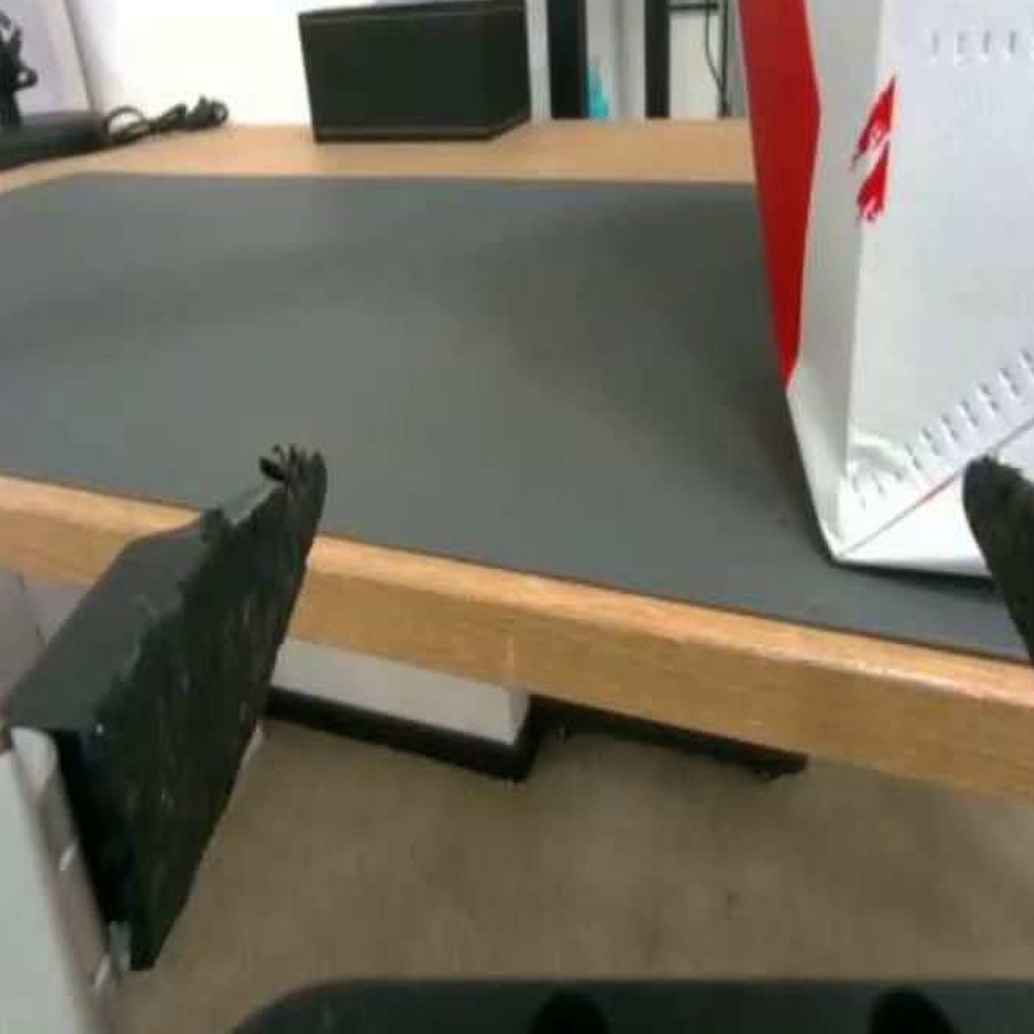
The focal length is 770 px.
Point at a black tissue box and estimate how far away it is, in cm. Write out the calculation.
Location: (428, 69)
Edges: (306, 77), (526, 65)
Size in the image = √((526 - 306)² + (77 - 65)²) = 220 px
Real size ≈ 22.3 cm
Depth = focal length · real size / size in the image = 770 · 22.3 / 220 = 78.0 cm
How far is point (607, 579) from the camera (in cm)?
22.7
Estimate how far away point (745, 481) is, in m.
0.26
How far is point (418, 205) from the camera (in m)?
0.56
